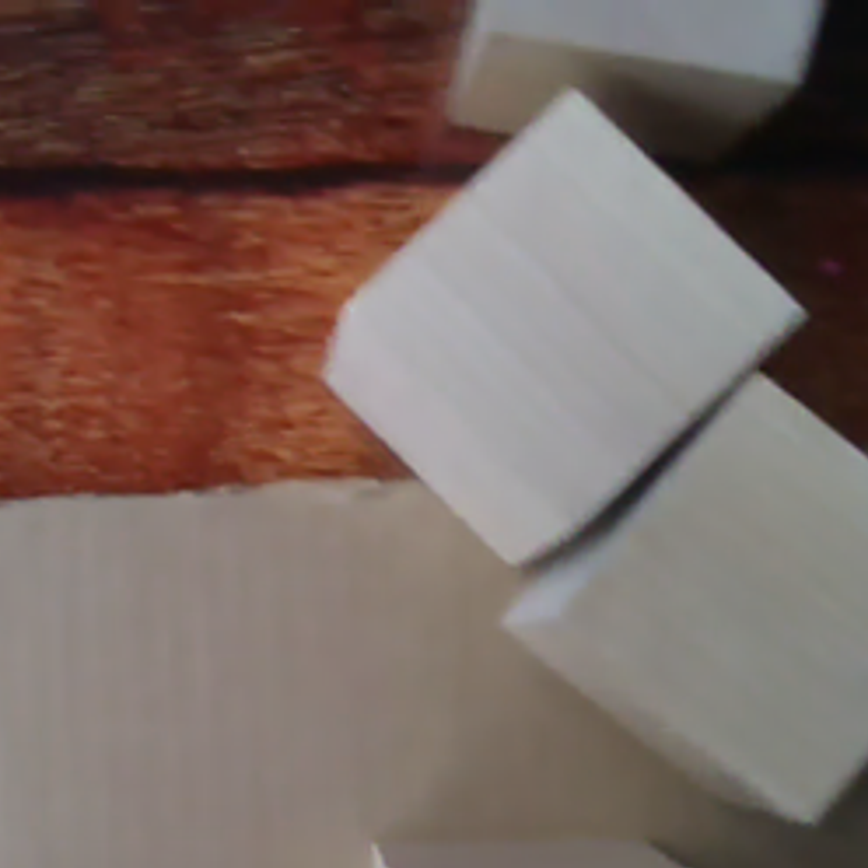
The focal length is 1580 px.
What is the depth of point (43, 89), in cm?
35.7
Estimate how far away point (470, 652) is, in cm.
35.0
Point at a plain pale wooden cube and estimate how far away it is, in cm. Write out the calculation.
Position in the image: (691, 68)
Edges: (456, 78), (799, 78)
Span in the image = 799 - 456 = 343 px
Physical span ≈ 6.6 cm
Depth = focal length · physical span / span in the image = 1580 · 6.6 / 343 = 30.4 cm
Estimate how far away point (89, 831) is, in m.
0.351
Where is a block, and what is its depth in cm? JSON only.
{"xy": [761, 617], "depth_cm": 29.0}
